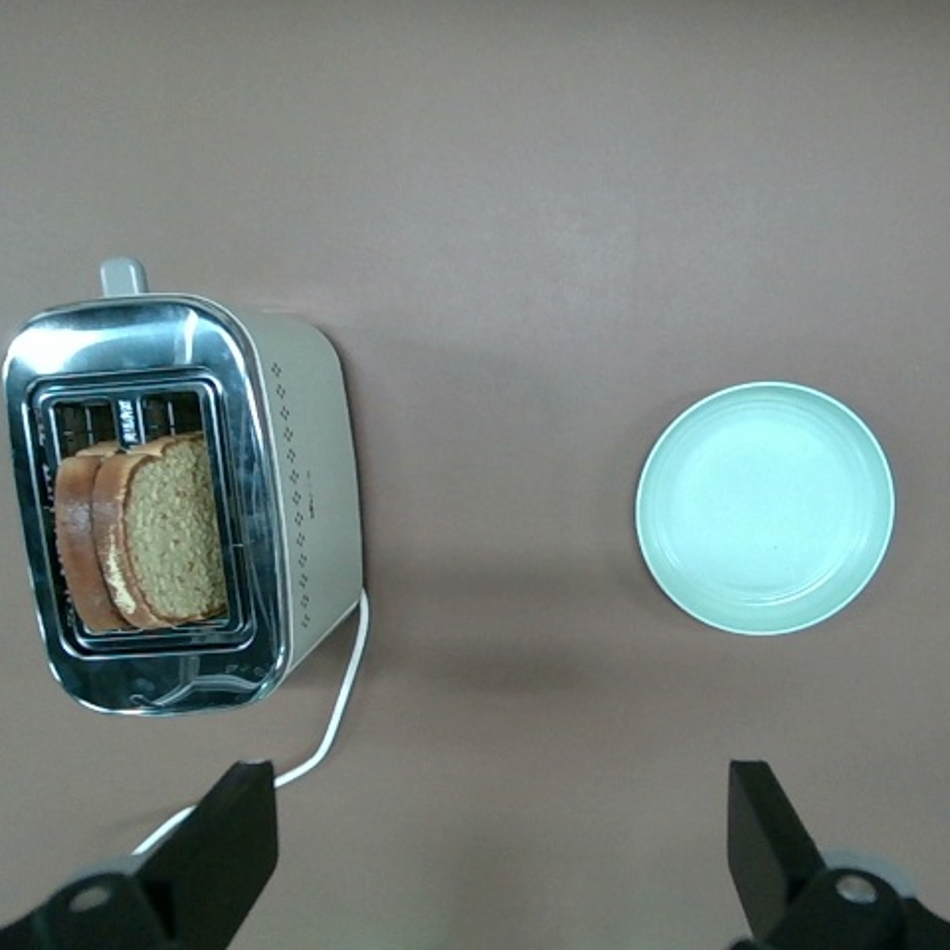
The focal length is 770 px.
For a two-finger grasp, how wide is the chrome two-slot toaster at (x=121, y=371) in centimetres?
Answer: 21.0 cm
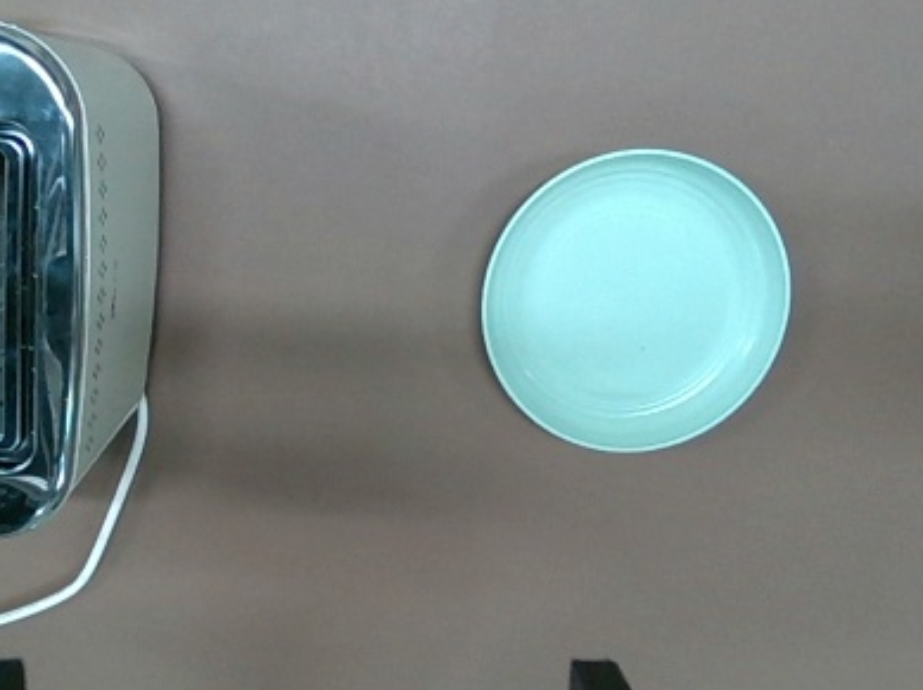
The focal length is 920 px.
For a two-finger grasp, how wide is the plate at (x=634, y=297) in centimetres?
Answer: 19.9 cm
